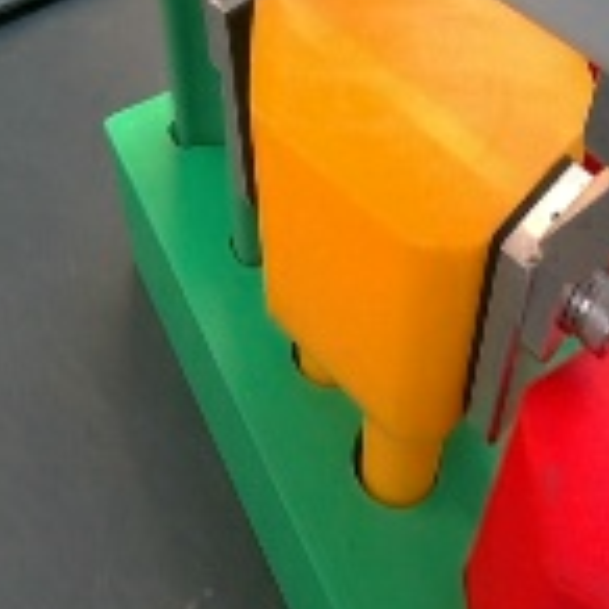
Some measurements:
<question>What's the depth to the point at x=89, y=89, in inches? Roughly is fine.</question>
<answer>13 inches</answer>
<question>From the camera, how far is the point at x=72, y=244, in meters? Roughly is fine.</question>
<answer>0.27 meters</answer>
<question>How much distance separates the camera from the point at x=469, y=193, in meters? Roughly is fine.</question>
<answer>0.11 meters</answer>
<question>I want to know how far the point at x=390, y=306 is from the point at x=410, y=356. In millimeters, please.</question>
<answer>9 millimeters</answer>
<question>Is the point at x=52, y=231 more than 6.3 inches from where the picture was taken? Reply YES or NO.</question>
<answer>YES</answer>
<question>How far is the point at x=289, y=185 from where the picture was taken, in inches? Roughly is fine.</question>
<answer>5 inches</answer>
